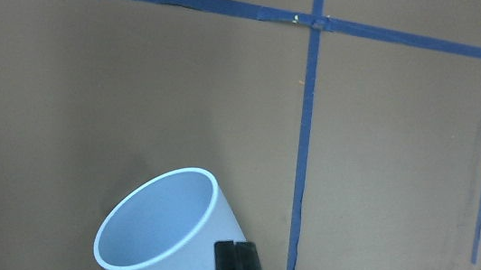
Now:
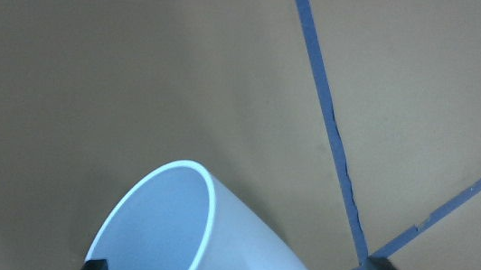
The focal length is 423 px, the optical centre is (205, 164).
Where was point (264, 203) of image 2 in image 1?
hidden
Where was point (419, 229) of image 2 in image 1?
out of view
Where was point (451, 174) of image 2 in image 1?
out of view
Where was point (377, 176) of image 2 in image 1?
[319, 258]
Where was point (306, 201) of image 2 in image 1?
[257, 255]
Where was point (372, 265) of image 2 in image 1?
on the gripper
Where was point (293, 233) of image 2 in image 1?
out of view
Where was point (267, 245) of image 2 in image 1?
out of view
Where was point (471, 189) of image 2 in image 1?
out of view
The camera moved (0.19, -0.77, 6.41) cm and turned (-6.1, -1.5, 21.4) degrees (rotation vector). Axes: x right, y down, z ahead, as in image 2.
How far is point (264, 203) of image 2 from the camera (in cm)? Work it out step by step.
Match in image 1: hidden, so can't triangulate
Depth ≈ 24.3 cm
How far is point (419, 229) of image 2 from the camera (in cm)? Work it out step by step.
Match in image 1: out of view, so can't triangulate
Depth ≈ 30.9 cm
